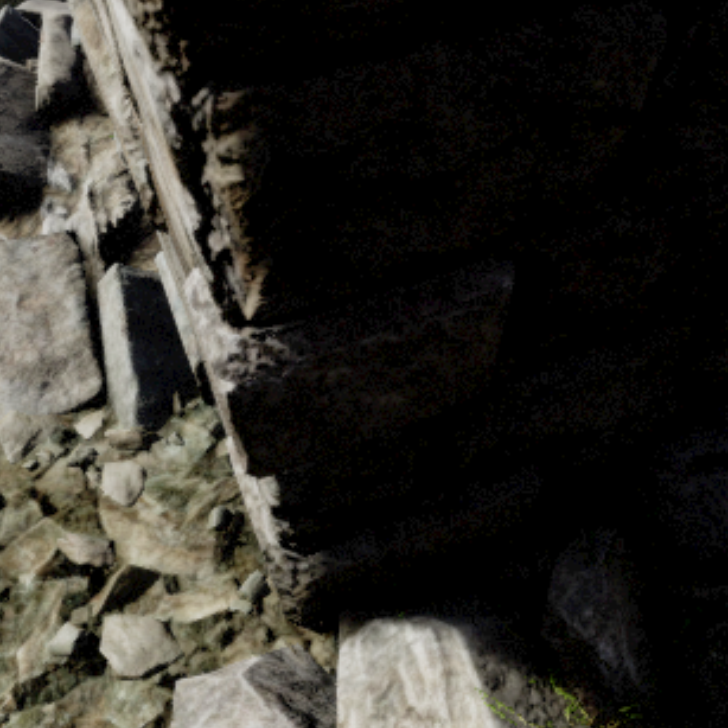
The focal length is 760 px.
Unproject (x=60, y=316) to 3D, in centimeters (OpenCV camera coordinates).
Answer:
(-106, -15, 275)

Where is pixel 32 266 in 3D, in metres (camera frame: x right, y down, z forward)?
(-1.19, -0.33, 2.83)

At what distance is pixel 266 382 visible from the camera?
3.40 ft

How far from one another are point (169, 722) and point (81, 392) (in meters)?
1.24

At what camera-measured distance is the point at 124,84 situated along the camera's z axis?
1.31 m

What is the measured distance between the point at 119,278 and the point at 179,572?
1.13 meters

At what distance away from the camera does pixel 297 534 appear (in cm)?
147

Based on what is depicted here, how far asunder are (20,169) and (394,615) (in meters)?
2.39

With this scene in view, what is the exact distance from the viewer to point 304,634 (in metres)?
1.93

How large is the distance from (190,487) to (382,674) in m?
1.04

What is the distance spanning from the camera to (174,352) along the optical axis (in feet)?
8.94

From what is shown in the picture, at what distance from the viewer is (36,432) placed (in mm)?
2520

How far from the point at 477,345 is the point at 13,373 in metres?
1.99

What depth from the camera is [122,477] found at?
2.34 meters

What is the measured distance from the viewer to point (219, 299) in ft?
3.23

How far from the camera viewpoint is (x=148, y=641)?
1911 millimetres

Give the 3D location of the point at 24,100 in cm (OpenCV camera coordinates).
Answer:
(-140, -107, 334)
